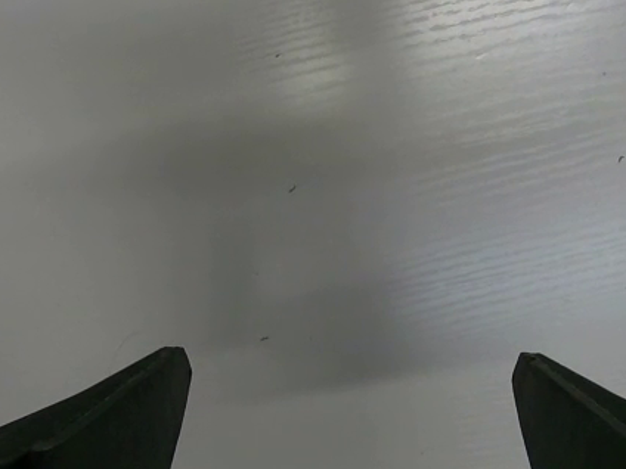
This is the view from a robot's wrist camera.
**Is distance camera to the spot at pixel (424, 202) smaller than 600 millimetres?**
Yes.

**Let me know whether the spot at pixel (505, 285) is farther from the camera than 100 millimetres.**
Yes.

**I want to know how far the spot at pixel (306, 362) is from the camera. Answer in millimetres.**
251 millimetres.

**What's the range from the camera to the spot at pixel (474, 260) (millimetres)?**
231 millimetres.

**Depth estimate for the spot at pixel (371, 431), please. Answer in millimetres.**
261 millimetres.

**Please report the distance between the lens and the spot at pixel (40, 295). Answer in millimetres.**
250 millimetres.

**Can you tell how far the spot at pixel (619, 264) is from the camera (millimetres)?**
227 millimetres.

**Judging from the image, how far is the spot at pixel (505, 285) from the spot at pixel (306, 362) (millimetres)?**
91 millimetres.

